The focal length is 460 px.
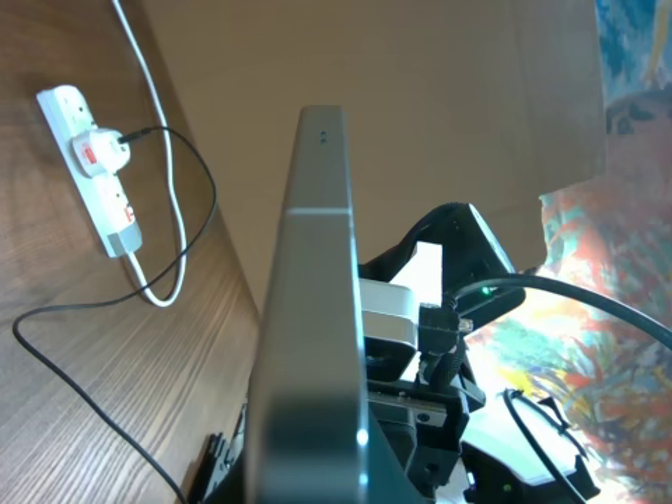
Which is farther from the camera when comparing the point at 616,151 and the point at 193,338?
the point at 616,151

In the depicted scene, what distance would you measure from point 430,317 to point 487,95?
795mm

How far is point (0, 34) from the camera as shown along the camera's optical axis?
0.452 metres

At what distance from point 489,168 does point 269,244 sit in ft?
1.578

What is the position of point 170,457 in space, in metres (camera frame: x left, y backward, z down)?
(0.212, -0.568, 0.262)

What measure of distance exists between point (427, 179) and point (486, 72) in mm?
222

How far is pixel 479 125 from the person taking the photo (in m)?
0.873

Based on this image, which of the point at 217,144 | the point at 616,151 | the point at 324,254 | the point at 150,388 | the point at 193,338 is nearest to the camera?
the point at 324,254

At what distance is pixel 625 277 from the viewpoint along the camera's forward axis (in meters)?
2.814

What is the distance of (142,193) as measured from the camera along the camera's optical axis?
654mm

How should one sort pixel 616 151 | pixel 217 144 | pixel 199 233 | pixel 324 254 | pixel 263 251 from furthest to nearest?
pixel 616 151 → pixel 263 251 → pixel 217 144 → pixel 199 233 → pixel 324 254

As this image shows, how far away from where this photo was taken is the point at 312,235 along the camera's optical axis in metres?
0.081

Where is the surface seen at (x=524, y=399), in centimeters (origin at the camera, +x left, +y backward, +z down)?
(-16.3, -39.5, 12.8)

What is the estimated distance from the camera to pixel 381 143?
0.893 metres

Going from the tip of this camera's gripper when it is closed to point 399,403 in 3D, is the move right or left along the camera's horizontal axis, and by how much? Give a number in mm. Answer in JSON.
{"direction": "right", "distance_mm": 33}

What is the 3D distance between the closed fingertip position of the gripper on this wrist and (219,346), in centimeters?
73.9

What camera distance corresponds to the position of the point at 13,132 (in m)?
0.438

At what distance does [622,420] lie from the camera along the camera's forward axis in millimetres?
3228

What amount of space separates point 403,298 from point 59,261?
1.415 ft

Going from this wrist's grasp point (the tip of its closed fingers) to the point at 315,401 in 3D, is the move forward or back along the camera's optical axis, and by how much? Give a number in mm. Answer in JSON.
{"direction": "back", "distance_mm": 39}

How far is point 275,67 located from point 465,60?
35.2 cm

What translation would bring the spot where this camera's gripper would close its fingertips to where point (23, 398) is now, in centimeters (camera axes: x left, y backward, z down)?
(26.5, -28.2, 9.2)

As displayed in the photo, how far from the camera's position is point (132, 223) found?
1.855ft

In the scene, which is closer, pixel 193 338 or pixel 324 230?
pixel 324 230

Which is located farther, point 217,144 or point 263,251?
point 263,251

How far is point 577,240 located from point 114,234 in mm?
2820

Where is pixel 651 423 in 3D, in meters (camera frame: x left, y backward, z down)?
(-2.214, -3.215, 1.204)
